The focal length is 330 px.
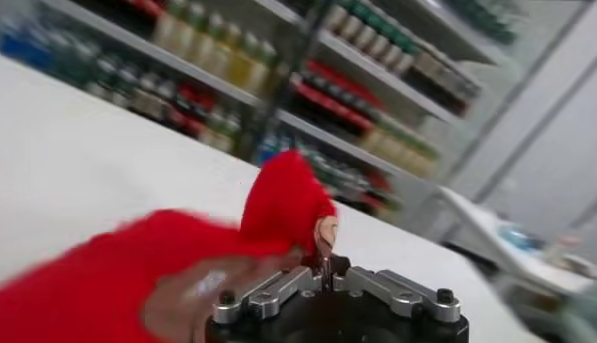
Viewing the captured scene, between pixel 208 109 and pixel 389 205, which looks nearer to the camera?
pixel 208 109

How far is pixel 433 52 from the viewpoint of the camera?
1.431m

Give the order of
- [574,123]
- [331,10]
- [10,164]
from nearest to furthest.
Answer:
[10,164]
[331,10]
[574,123]

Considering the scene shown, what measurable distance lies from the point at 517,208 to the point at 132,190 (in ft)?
9.884

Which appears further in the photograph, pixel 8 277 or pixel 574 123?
pixel 574 123

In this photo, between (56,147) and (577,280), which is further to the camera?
(577,280)

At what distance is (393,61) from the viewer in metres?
1.427

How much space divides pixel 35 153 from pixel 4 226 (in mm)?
118

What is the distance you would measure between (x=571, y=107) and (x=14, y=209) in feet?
9.700

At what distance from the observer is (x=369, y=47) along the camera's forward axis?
1.386m

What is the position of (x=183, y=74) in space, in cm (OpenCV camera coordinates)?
(-50.1, -42.2, 145.2)

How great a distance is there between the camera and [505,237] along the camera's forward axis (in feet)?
4.330

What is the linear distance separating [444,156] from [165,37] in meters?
1.373

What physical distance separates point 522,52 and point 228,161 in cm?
152.6

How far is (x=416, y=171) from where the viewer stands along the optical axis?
1.681 meters

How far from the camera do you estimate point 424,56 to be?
4.712 ft

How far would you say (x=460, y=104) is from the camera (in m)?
1.585

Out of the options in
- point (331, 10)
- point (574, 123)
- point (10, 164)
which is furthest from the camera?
point (574, 123)

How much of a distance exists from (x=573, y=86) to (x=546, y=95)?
0.621ft

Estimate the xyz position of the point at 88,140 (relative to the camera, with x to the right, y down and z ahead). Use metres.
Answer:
(-0.280, -0.041, 0.443)

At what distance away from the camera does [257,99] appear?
134.4cm

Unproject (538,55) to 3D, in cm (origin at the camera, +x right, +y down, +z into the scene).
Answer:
(104.6, -50.5, 139.7)

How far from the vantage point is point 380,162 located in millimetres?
1579
